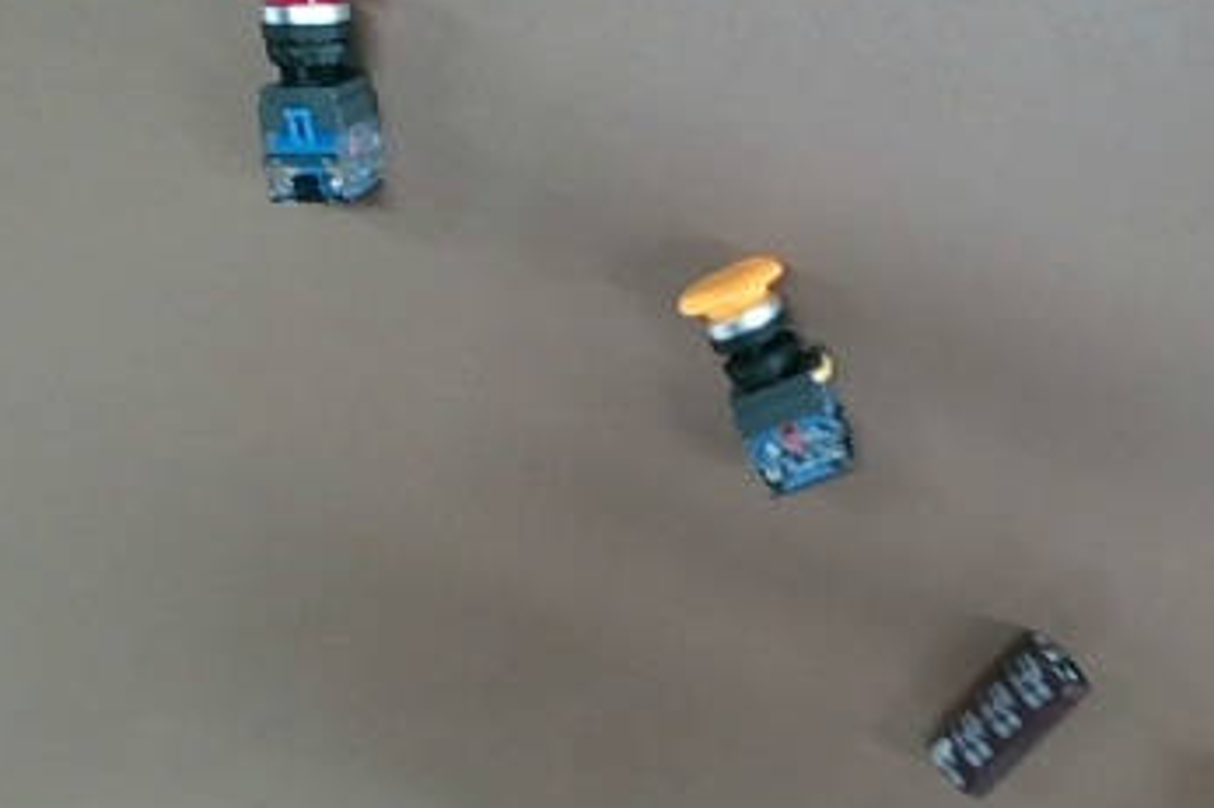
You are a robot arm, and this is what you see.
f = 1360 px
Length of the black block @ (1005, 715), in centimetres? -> 6.7 cm
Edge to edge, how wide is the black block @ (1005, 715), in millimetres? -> 32 mm
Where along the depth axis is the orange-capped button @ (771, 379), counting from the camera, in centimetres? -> 47.9 cm
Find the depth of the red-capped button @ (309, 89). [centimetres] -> 45.1 cm
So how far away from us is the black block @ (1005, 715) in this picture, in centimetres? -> 50.9 cm
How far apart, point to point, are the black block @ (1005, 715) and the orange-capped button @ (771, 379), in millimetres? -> 156 mm
